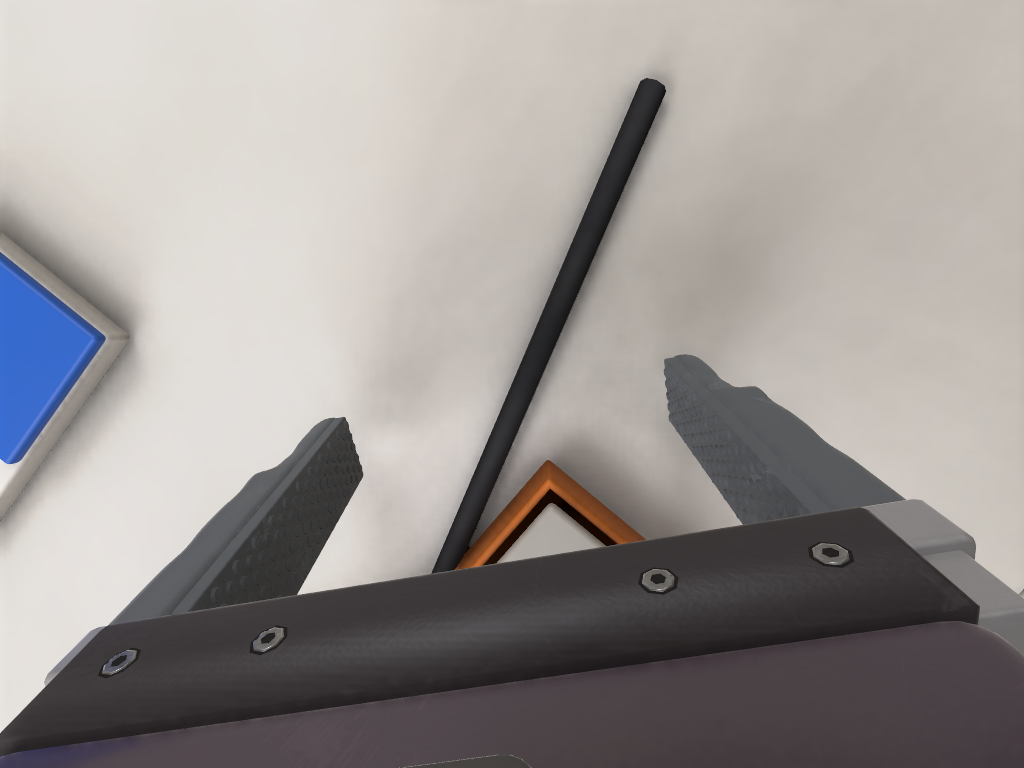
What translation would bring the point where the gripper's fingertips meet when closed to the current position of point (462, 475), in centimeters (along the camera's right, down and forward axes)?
(-1.9, 2.5, 3.0)

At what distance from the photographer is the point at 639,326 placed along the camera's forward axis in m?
0.20

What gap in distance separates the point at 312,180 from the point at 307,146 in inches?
0.50

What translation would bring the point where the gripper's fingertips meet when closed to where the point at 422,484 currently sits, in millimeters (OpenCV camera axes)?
(-35, 29, 31)

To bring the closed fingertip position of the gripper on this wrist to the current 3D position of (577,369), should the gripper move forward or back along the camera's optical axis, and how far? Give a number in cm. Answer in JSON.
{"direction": "forward", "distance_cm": 2.2}

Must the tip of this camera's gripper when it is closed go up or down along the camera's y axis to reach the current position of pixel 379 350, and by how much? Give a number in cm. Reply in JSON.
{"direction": "up", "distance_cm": 2.6}

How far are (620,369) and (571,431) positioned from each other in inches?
1.23

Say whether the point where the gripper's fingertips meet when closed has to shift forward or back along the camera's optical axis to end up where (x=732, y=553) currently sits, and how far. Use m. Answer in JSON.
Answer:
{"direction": "back", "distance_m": 0.118}

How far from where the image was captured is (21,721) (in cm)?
6.3

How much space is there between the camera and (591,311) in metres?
0.20

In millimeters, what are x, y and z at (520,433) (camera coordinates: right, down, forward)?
(3, 20, 212)

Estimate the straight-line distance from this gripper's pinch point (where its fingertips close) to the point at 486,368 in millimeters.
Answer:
32

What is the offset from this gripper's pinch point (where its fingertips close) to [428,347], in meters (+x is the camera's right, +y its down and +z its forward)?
(-0.032, -0.027, 0.024)

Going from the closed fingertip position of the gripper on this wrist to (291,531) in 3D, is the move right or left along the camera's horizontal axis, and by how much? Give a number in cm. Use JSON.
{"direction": "left", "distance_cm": 5.5}

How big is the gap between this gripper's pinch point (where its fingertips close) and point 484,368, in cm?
3.2

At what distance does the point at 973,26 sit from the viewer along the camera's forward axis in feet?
0.61

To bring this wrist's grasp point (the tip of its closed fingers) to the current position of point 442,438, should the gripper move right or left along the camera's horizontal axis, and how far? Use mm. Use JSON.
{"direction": "left", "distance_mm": 27}

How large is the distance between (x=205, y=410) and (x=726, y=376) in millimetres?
210

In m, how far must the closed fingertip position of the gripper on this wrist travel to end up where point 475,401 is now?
0.03

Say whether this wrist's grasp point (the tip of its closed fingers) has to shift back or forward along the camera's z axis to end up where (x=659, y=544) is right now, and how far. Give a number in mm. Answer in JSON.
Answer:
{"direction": "back", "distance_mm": 114}
